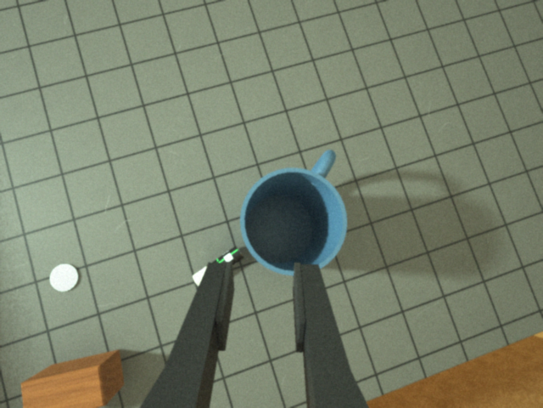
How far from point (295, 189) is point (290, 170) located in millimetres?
60

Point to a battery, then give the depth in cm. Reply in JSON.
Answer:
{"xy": [227, 256], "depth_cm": 31.1}

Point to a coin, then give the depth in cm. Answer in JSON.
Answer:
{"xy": [64, 277], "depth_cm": 30.9}

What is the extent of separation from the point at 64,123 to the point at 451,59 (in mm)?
427

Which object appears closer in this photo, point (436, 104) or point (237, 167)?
point (237, 167)

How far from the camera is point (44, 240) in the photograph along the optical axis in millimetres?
314

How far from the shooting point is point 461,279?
0.339 meters

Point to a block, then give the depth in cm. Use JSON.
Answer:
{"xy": [75, 382], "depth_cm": 26.0}

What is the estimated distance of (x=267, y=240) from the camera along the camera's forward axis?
32.5cm

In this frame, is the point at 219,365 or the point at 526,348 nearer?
the point at 219,365

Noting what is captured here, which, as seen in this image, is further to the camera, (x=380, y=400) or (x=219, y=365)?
(x=380, y=400)

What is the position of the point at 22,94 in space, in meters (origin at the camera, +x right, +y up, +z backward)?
(-0.253, 0.111, -0.330)

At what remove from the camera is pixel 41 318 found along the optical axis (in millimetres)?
304

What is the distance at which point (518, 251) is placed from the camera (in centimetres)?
34.7

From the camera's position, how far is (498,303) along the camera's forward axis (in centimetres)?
33.9

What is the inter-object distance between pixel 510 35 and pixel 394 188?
0.777 ft

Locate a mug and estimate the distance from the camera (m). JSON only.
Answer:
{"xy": [294, 218], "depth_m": 0.330}

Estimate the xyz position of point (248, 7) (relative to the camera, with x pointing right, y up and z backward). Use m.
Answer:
(-0.026, 0.219, -0.361)

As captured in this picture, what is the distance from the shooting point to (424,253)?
1.114 ft

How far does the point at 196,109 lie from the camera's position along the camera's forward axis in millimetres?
341

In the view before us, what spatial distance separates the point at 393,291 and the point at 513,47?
31.9 centimetres
